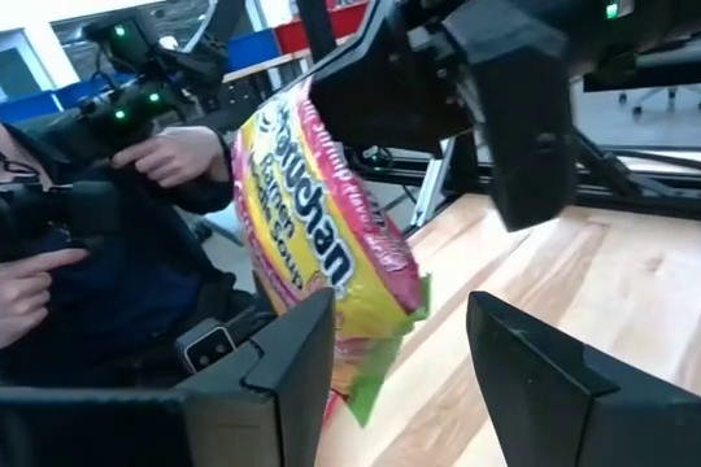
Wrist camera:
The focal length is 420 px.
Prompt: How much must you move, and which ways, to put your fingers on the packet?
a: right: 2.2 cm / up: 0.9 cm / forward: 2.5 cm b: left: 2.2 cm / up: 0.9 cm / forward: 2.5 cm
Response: b

